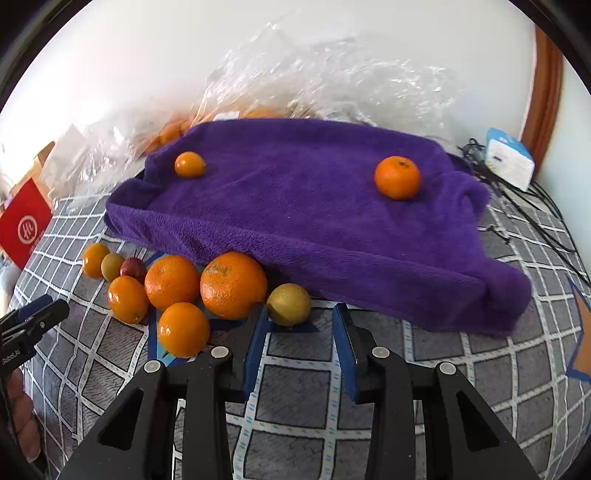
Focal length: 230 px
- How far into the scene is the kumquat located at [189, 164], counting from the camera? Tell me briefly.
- Its depth is about 21.6 centimeters.
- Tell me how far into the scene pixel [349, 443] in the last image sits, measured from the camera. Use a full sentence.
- The camera is 8.1 centimeters from pixel [349, 443] in the last image.
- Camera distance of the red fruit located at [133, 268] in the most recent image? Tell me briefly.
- It's about 13.9 centimeters away.
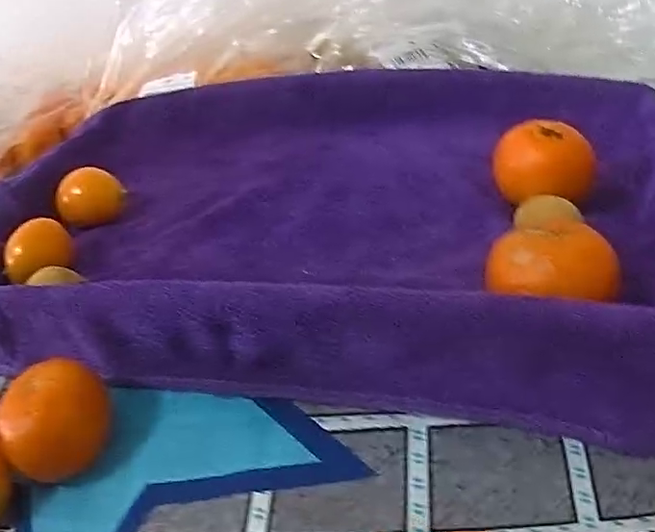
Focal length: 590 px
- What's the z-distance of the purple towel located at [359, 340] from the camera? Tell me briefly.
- 15.5 centimeters from the camera.
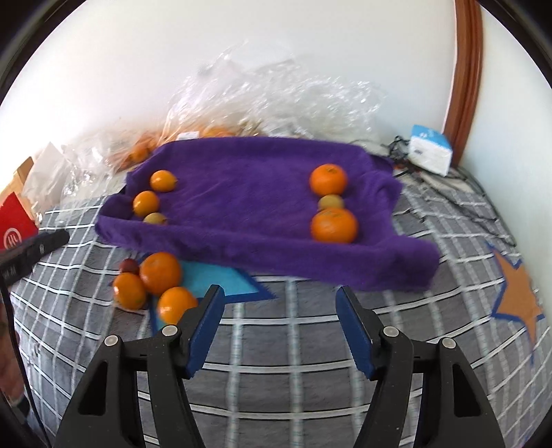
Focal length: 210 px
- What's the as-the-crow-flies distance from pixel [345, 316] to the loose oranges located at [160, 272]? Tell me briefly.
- Straight line: 14.3 centimeters.
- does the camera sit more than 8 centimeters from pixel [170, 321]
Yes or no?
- Yes
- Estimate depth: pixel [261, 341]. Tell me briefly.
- The camera is 14.2 centimeters from pixel [261, 341].
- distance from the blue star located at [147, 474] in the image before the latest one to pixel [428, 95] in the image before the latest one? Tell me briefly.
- That's roughly 23.9 centimeters.
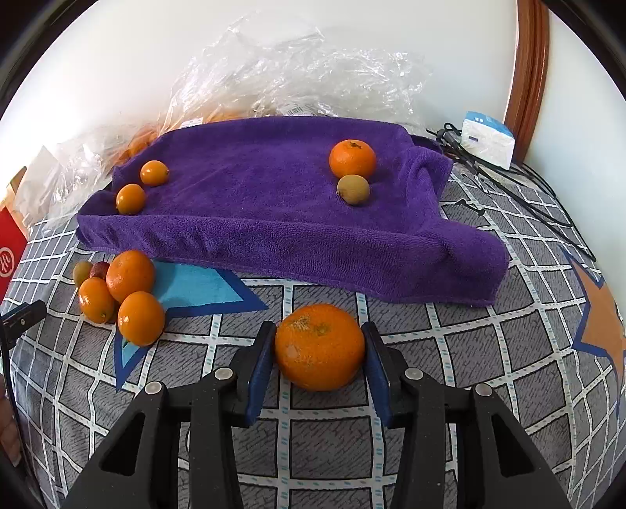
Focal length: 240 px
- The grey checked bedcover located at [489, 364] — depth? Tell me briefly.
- Around 10.3 centimeters.
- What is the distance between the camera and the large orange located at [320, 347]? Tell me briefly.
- The depth is 9.2 centimeters.
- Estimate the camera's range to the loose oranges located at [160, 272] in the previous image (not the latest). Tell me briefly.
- About 15.4 centimeters from the camera.
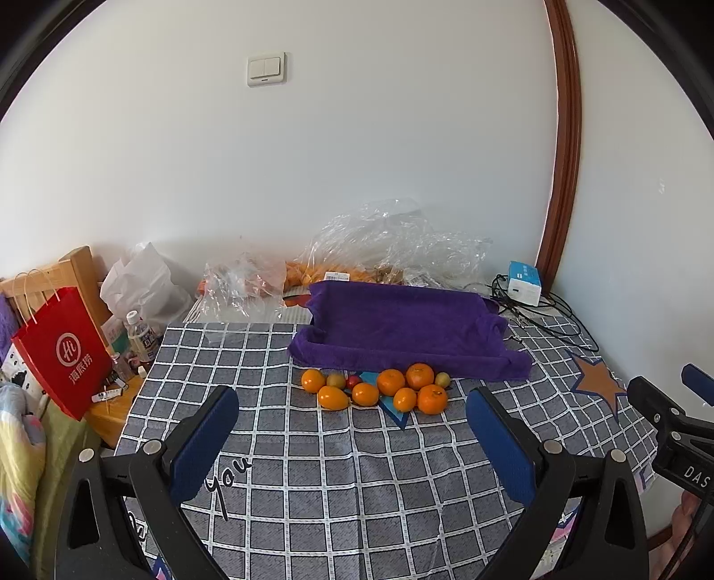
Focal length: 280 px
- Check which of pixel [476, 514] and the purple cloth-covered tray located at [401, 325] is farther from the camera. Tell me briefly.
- The purple cloth-covered tray located at [401, 325] is deeper.
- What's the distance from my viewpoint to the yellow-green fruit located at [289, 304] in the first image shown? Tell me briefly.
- Depth: 11.8 centimeters.
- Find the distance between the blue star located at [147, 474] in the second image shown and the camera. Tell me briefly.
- Depth: 16.4 centimeters.
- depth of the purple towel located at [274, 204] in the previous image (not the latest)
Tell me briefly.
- Looks like 18.7 centimeters.
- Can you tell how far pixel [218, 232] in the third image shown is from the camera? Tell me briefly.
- Its depth is about 16.7 centimeters.
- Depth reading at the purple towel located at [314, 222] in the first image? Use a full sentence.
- The camera is 17.6 centimeters from the purple towel located at [314, 222] in the first image.
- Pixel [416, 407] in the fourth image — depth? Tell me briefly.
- It's 6.0 centimeters away.
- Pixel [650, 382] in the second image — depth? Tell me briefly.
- 12.9 centimeters from the camera.
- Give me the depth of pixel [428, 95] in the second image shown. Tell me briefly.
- It's roughly 31.4 centimeters from the lens.
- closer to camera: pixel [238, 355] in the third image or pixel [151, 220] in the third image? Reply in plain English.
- Pixel [238, 355] in the third image, by the look of it.
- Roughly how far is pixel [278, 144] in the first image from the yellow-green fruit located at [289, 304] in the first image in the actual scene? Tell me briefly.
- Just about 22.5 centimeters.
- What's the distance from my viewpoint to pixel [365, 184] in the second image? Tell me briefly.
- Pixel [365, 184] in the second image sits about 27.3 centimeters away.
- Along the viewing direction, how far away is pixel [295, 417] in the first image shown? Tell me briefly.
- Somewhere near 9.3 centimeters.
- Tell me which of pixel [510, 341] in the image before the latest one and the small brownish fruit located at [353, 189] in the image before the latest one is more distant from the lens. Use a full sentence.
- The small brownish fruit located at [353, 189] in the image before the latest one sits farther back.
